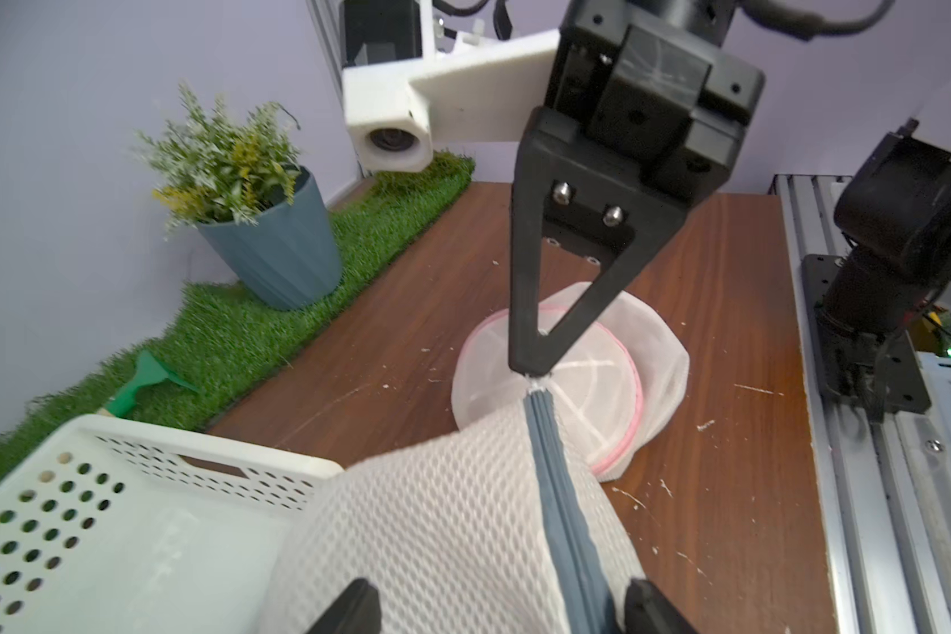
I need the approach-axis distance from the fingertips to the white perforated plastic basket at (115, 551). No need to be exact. approximately 15 centimetres
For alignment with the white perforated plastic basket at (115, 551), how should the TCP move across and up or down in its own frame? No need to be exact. left by 31 centimetres / down by 17 centimetres
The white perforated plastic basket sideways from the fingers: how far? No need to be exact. left by 31 centimetres
